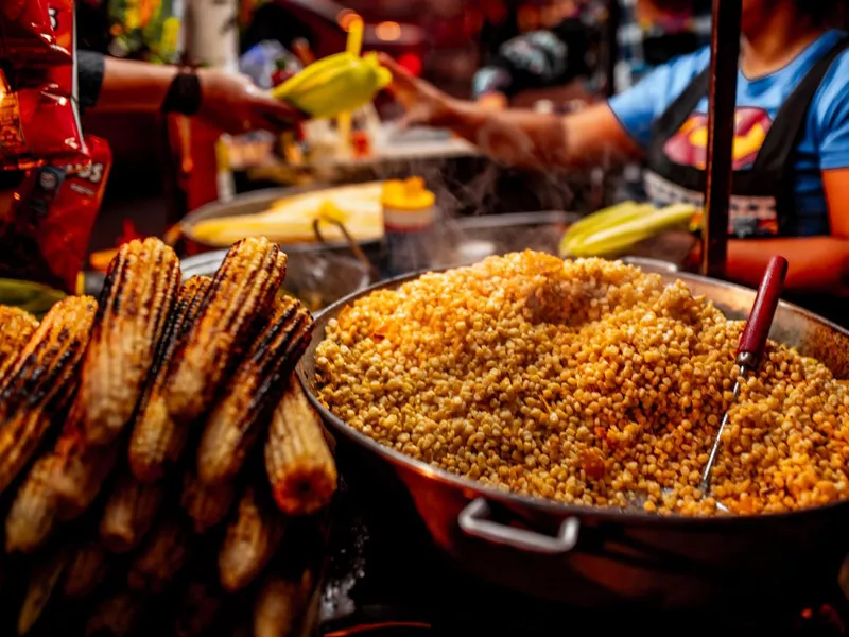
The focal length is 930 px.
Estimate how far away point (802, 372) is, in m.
0.951
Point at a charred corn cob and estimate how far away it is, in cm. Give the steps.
Position in the image: (126, 334)
Edge pixels: (97, 443), (154, 239)
Size in pixels = sqrt((154 - 97)**2 + (443 - 239)**2) = 212 px
Actual size ~ 17.8 cm
Depth = focal length * actual size / size in pixels = 930 * 17.8 / 212 = 78.1 cm
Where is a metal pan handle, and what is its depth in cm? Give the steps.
Position in the image: (515, 535)
Edge pixels: (457, 518), (574, 545)
Size in pixels = sqrt((574 - 457)**2 + (545 - 518)**2) = 120 px
Actual size ~ 9.1 cm
Depth = focal length * actual size / size in pixels = 930 * 9.1 / 120 = 70.5 cm
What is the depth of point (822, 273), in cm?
123.8
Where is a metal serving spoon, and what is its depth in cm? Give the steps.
Position in the image: (750, 348)
Edge pixels: (704, 495), (780, 257)
Size in pixels = sqrt((780 - 704)**2 + (495 - 257)**2) = 250 px
Actual size ~ 25.0 cm
Depth = focal length * actual size / size in pixels = 930 * 25.0 / 250 = 93.0 cm
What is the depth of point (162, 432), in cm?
75.5
